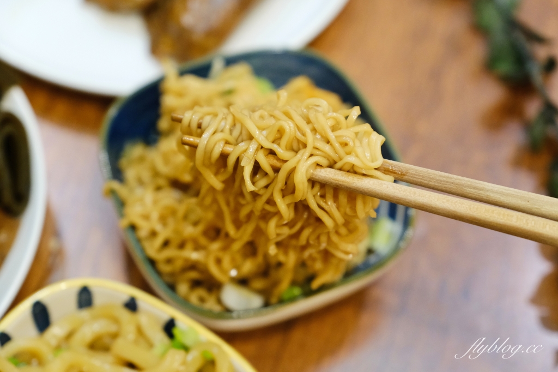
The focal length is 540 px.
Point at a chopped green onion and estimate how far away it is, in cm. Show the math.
Location: (384, 235)
Endpoints: (377, 252), (390, 218)
Span in the image = √((390 - 377)² + (252 - 218)²) = 36 px
True span ≈ 1.5 cm
Depth = focal length × true span / span in the image = 540 × 1.5 / 36 = 22.5 cm
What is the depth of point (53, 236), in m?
0.238
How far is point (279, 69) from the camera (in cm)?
25.8
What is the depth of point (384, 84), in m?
0.288
